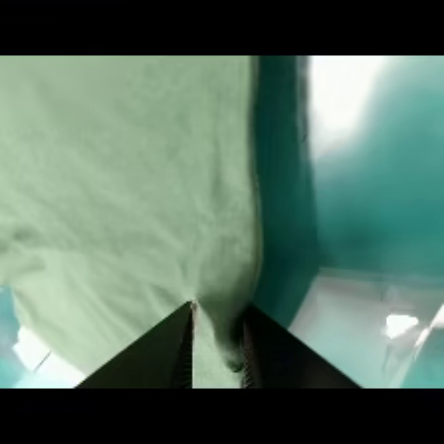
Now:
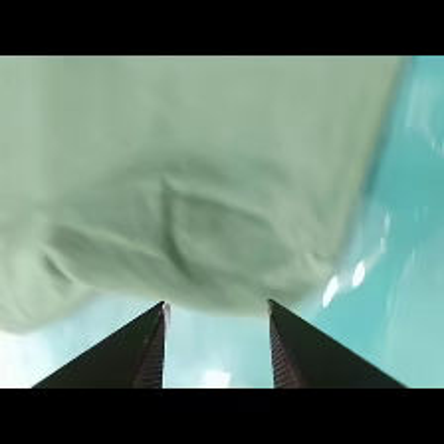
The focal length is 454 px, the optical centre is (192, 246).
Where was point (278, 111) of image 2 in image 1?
out of view
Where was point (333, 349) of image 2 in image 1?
on the gripper
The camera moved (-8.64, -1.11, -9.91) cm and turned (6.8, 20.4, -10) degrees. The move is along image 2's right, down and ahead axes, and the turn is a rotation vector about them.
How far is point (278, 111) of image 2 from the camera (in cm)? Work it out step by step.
In image 1: out of view, so can't triangulate
Depth by eye ≈ 22.1 cm
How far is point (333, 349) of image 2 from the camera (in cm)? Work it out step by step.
In image 1: it moves with the camera, so can't triangulate
Depth by eye ≈ 12.2 cm
